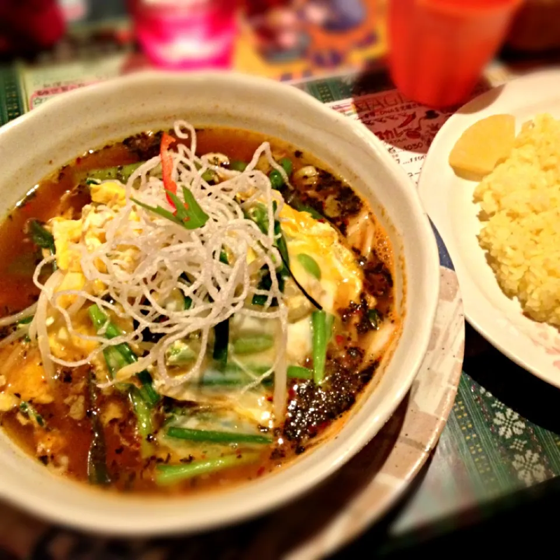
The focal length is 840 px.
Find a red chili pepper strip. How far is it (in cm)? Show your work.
Pixel: (167, 166)
Opposite edges: (164, 132), (175, 209)
Size in pixels = sqrt((175 - 164)**2 + (209 - 132)**2) = 78 px
Physical size ~ 3.5 cm
Distance = focal length * physical size / size in pixels = 840 * 3.5 / 78 = 37.7 cm
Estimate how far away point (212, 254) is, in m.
0.347
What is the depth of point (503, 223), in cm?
44.1
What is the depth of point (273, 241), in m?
0.355
